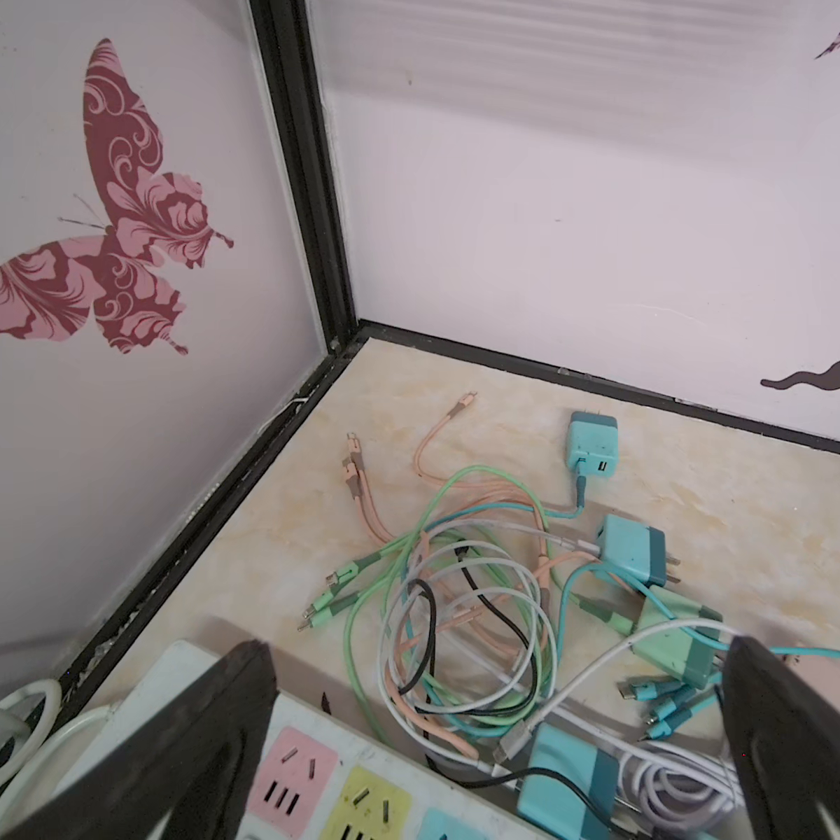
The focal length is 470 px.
**Question:** Move the jaws to point at the teal plug near [544, 804]: how far each way, in inches? No need to be exact. Write numbers in words.
**Answer:** right one inch, then down seven inches

**Question:** How should the jaws travel relative to themselves to get to the pastel-socket power strip near [314, 781], in inches? No need to be exact. Write numbers in words.
**Answer:** left three inches, then down seven inches, then forward three inches

**Question:** Still short of the teal plug near [544, 804] after the jaws advance 5.5 inches straight ahead?
**Answer:** nope

